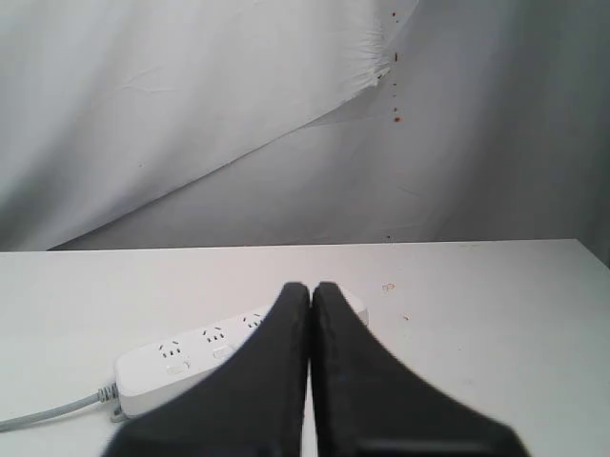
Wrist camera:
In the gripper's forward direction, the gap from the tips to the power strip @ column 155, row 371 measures 23.8 cm.
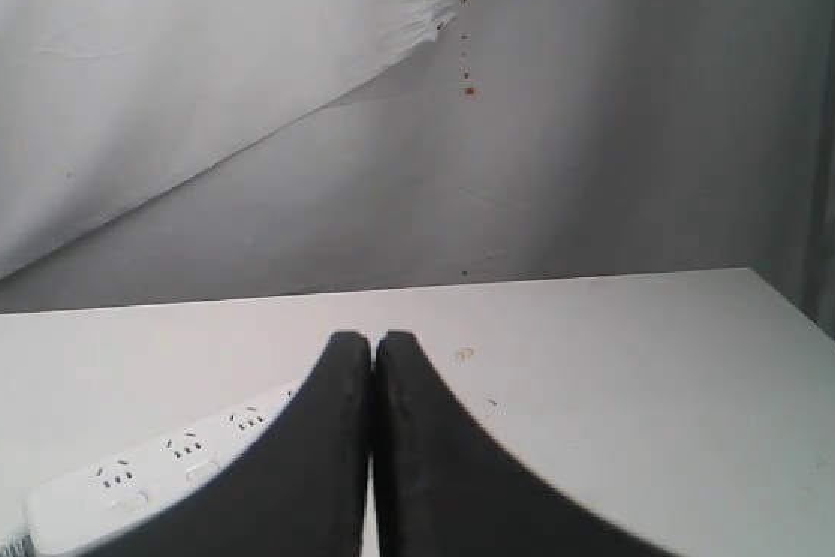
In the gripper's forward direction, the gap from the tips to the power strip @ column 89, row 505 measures 22.9 cm.
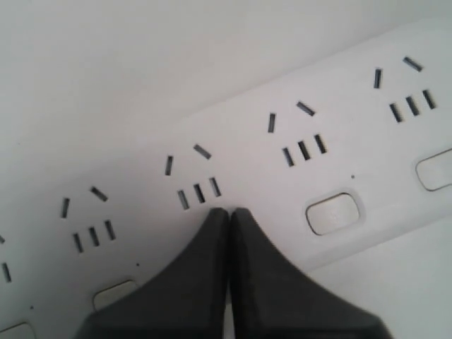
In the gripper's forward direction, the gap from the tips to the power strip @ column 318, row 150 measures 1.8 cm.
